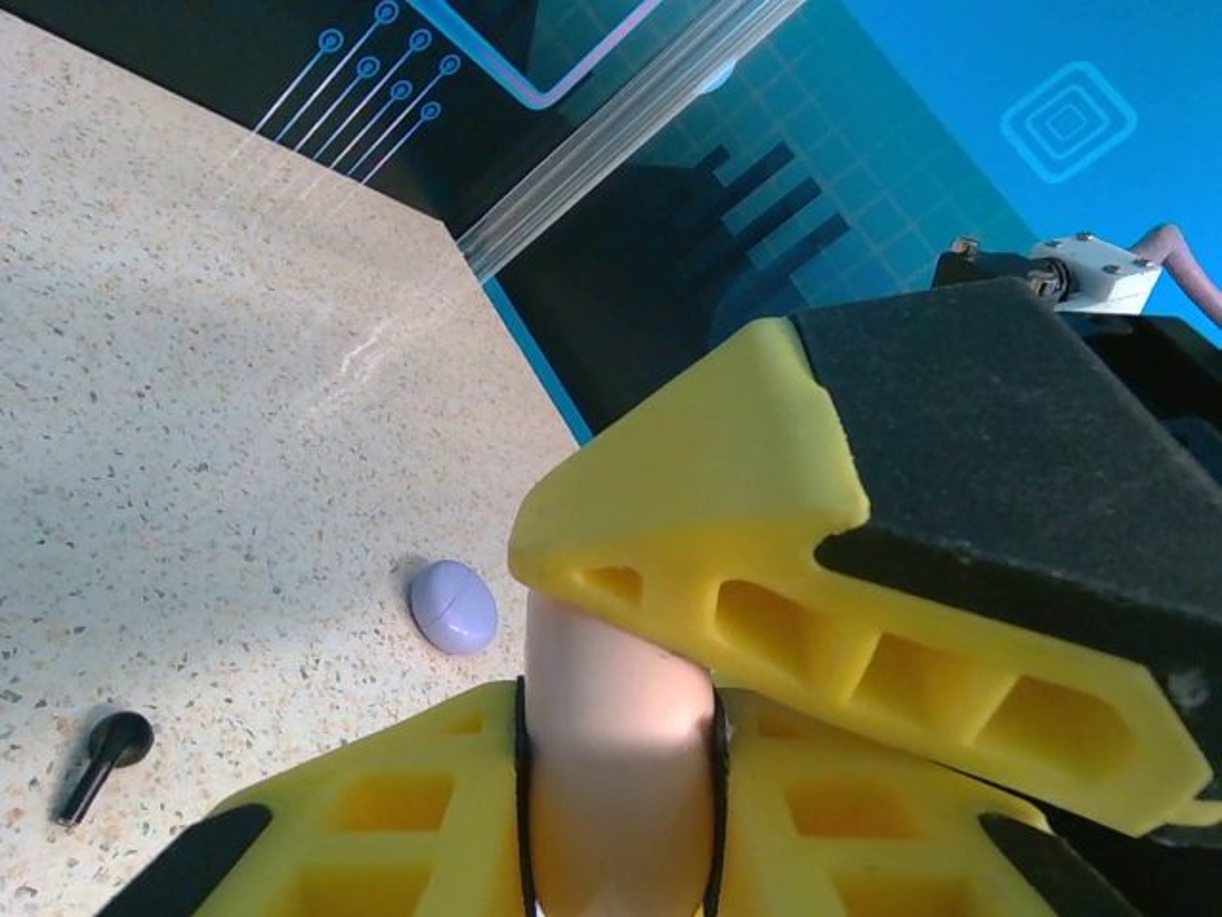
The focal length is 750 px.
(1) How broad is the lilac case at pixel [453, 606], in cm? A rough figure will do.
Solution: 5
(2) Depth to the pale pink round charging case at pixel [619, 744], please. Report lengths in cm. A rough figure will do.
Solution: 7
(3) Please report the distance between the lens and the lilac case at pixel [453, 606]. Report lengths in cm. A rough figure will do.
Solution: 36
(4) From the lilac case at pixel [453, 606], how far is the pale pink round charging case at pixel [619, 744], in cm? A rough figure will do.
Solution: 30
